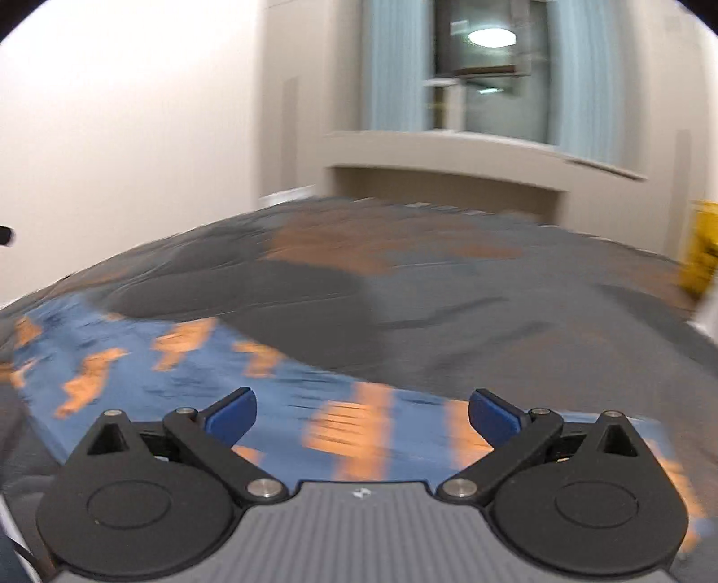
1. What's the z-distance of the spot at pixel (324, 303) from the camera (m)?
0.44 m
2. What's the z-distance of the spot at pixel (251, 183) from the camera (m)?
2.00 m
3. What's the z-distance of the spot at pixel (389, 77) from the camera (m)?
1.87 m
4. What's the z-distance of the spot at pixel (104, 262) from the camera (m)?
0.58 m
